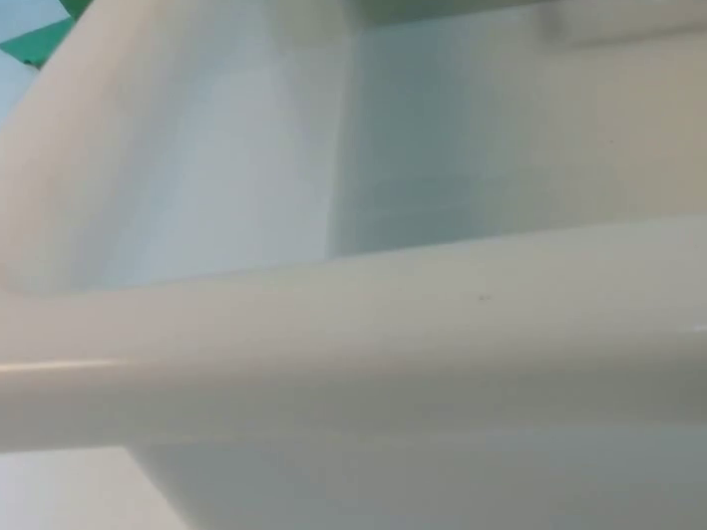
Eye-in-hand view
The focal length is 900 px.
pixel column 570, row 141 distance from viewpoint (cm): 44
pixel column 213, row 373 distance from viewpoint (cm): 13
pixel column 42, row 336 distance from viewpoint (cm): 14
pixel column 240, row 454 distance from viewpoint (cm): 18
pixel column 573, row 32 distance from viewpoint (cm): 54
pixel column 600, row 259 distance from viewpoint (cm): 13
